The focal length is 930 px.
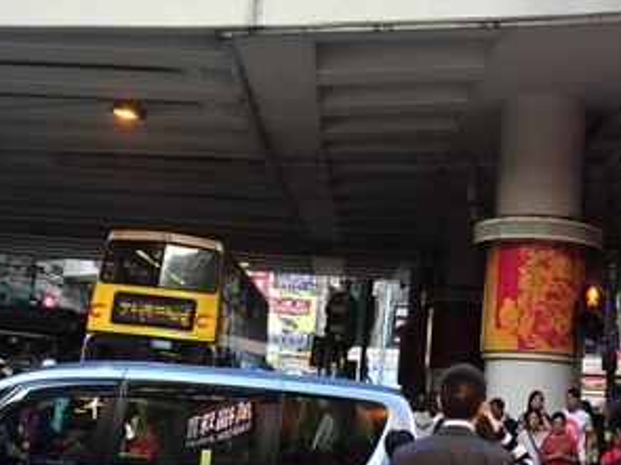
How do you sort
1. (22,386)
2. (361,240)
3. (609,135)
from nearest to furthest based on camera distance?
(22,386) < (609,135) < (361,240)

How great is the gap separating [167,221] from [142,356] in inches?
406

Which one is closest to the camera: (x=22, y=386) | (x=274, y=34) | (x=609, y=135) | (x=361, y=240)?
(x=22, y=386)

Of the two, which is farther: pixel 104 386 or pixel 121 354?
pixel 121 354

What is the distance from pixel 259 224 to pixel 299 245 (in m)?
2.66

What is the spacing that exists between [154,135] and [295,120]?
3384 mm

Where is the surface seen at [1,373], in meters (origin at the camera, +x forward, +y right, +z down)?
(14.60, -4.42, 2.01)

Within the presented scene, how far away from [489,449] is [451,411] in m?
0.27

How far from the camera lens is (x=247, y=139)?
16242mm

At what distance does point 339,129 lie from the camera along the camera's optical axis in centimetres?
1486

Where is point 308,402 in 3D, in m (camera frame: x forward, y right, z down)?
(7.08, 0.00, 1.25)

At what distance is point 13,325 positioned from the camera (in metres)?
22.7

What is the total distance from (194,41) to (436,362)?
9.63 meters

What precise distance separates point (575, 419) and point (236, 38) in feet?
20.0

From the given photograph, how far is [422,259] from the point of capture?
24.5m

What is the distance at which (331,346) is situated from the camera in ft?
64.1

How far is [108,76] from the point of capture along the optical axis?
13833 mm

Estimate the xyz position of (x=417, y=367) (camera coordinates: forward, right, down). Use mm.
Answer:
(23592, 2710, 3372)

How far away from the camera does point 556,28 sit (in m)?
10.1

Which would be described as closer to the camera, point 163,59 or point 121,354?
point 163,59

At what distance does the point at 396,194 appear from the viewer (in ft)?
64.2

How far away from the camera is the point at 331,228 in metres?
23.5

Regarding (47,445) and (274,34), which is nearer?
(47,445)
